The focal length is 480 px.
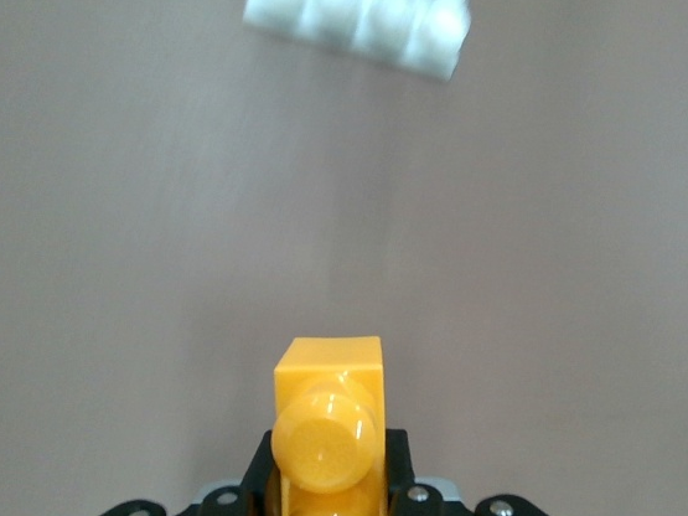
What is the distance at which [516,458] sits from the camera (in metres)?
0.307

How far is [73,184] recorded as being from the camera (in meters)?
0.259

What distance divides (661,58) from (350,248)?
26.4cm

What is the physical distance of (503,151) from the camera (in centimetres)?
30.9

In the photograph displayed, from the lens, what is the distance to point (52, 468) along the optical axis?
254 millimetres

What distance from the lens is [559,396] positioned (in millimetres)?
314

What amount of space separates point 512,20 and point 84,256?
11.62 inches

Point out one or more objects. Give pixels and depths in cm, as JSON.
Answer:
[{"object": "block", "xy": [327, 408], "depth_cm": 12.6}]

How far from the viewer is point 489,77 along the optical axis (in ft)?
1.008

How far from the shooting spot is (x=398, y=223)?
294 millimetres

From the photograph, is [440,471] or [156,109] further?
[440,471]

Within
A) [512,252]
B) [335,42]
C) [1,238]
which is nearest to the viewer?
[1,238]

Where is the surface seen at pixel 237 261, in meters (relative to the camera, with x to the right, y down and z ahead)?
(-0.060, 0.002, 0.275)

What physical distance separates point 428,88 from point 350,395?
0.226m

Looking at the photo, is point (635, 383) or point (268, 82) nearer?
point (268, 82)

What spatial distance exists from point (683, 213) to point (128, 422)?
39.0 centimetres

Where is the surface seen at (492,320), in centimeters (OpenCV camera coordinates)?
(9.6, 4.0, 30.5)

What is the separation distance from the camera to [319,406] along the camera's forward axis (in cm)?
12.7
